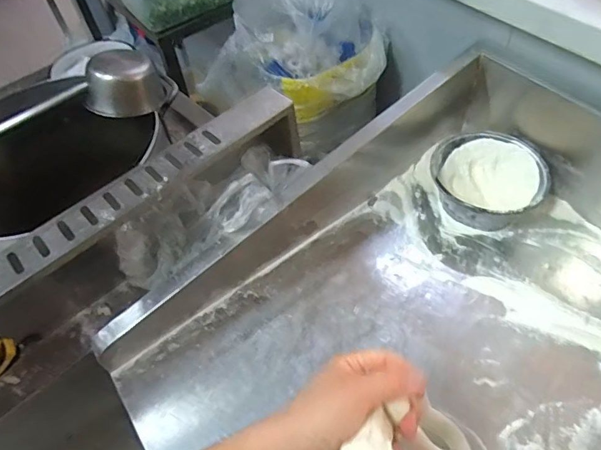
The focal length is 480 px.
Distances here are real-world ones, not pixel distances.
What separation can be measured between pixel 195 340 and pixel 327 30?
0.550 metres

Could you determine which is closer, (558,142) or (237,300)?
(237,300)

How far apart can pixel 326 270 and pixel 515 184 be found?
322mm

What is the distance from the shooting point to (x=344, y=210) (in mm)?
754

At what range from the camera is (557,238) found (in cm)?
71.9

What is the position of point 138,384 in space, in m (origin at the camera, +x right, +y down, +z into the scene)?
(-0.207, 0.203, 0.630)

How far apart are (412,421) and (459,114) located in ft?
1.878

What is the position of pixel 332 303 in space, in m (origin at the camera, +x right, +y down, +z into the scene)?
(0.044, 0.108, 0.669)

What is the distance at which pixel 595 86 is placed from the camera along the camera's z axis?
61.3cm

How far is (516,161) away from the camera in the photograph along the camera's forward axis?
0.730 m

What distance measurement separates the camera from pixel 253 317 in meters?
0.664

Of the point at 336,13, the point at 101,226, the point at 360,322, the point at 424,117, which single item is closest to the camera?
the point at 101,226

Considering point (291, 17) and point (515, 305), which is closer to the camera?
point (515, 305)

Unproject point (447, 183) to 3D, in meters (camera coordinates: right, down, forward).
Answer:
(0.236, -0.068, 0.760)

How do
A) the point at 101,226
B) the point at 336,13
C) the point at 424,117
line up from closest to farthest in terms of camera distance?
1. the point at 101,226
2. the point at 424,117
3. the point at 336,13

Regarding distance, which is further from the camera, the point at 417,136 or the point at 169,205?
the point at 417,136

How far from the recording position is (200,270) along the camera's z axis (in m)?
0.627

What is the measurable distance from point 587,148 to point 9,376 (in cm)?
94.3

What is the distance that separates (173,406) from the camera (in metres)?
0.606

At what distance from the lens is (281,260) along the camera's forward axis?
0.725 meters

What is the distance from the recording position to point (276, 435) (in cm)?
34.6

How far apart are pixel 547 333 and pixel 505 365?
0.075 meters

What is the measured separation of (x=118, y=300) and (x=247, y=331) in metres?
0.206
